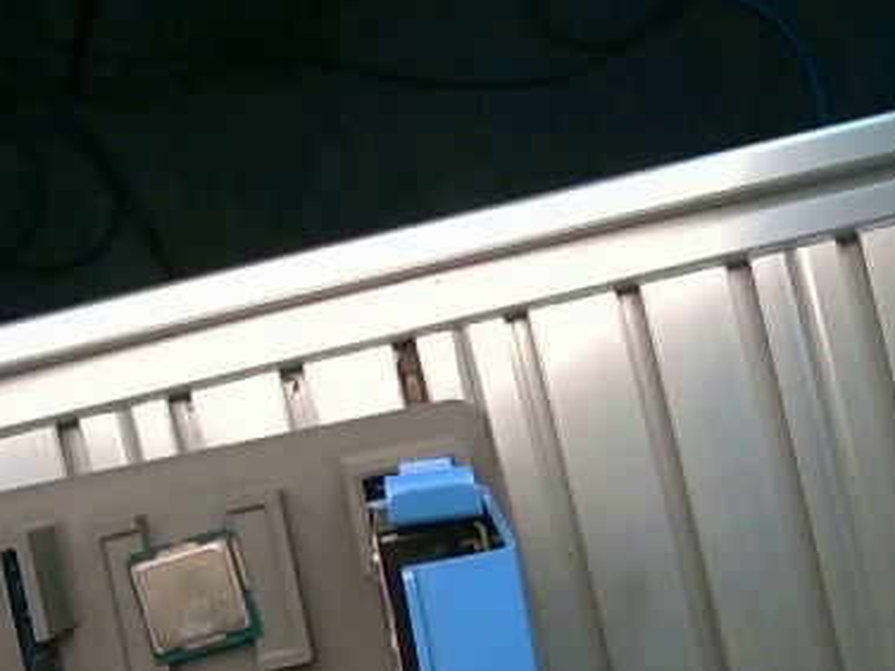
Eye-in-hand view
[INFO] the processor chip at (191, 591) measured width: 3 cm
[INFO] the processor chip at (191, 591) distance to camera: 31 cm
